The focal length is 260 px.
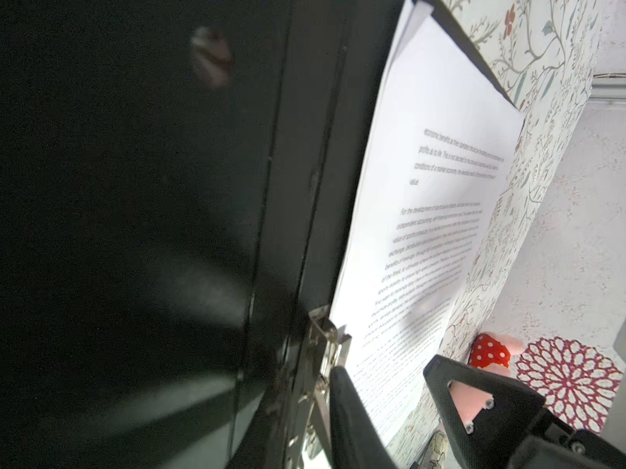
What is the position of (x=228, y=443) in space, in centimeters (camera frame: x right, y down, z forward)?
(-2.8, 6.5, 8.8)

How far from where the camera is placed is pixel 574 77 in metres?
0.318

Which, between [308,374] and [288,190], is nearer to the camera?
[288,190]

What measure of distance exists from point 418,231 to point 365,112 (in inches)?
3.08

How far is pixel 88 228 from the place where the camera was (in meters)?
0.043

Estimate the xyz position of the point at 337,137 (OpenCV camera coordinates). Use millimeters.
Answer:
(7, -26, 73)

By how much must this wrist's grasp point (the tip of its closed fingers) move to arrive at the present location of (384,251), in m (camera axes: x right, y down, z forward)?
(0.032, -0.043, 0.021)

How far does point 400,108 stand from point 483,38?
80 millimetres

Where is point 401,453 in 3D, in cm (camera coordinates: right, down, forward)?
(12.8, 29.6, 38.2)

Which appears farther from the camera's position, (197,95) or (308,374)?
(308,374)

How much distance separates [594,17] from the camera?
0.925 ft

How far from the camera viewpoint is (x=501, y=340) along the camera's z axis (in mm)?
497

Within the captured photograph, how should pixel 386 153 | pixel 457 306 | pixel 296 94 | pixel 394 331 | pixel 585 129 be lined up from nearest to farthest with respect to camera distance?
pixel 296 94, pixel 386 153, pixel 394 331, pixel 457 306, pixel 585 129

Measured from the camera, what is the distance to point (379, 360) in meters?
0.166

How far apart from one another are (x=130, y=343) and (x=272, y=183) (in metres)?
0.044

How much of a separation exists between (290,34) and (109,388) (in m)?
0.079

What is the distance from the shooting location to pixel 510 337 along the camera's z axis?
1.630 ft

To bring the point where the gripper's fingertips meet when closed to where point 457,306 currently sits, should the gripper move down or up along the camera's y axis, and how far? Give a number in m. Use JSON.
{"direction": "down", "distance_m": 0.028}

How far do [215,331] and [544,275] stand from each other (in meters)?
0.717

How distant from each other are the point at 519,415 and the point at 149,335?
0.212 m

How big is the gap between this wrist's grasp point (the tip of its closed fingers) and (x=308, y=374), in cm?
0.3

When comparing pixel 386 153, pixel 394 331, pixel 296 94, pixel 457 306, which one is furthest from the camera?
pixel 457 306

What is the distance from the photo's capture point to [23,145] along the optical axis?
3.5 cm

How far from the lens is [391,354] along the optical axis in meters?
0.178

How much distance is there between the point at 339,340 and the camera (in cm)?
11.0

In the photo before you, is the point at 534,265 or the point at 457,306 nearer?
the point at 457,306

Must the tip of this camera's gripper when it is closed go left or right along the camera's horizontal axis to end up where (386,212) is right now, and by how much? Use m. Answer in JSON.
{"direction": "right", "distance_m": 0.030}
